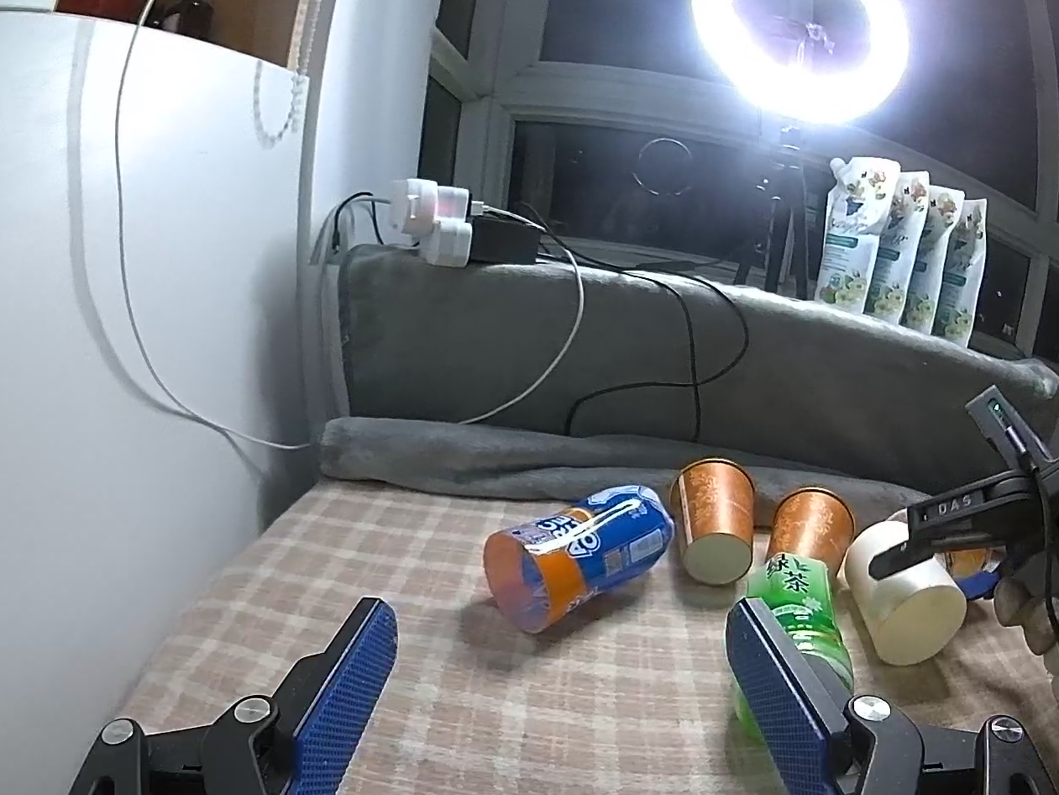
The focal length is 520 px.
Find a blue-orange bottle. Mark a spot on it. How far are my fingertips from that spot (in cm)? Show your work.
Where the fingertips would meet: pixel (561, 602), depth: about 13.1 cm
Blue-orange bottle: pixel (573, 564), depth: about 30.1 cm
Ahead = object depth - fingertip depth = 30.1 - 13.1 = 17.0 cm
Right of the fingertips: about 0.6 cm
Down from the fingertips: about 2.2 cm
Total distance = sqrt(ahead^2 + right^2 + down^2) = sqrt(17.0^2 + 0.6^2 + 2.2^2) = 17.2 cm
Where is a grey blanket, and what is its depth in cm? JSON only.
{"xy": [573, 446], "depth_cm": 46.3}
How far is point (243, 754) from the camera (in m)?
0.061
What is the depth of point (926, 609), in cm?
27.1
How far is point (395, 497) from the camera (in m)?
0.440
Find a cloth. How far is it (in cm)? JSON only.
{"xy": [489, 749], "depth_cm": 23.1}
